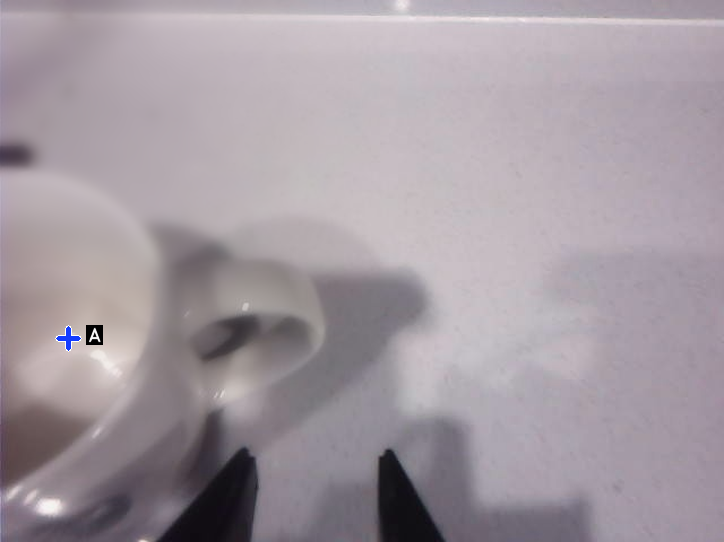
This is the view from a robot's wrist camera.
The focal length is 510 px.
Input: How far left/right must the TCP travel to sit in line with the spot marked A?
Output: Left: 10.4 centimeters.
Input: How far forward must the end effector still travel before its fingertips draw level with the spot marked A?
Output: About 8.6 centimeters.
